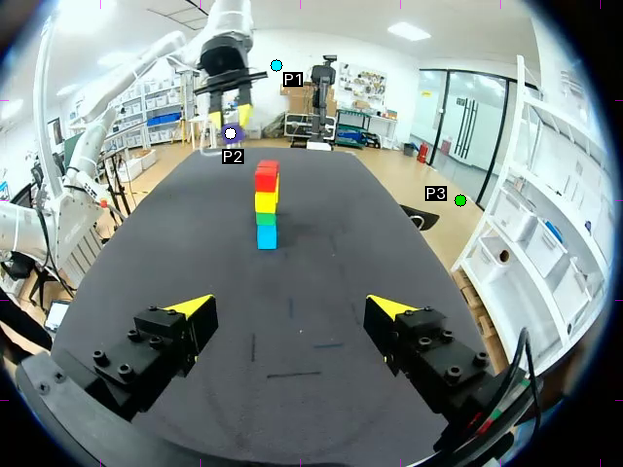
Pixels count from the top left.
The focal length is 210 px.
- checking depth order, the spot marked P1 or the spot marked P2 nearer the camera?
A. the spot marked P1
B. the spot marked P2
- B
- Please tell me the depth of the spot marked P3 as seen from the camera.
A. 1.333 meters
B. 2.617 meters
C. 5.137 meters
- B
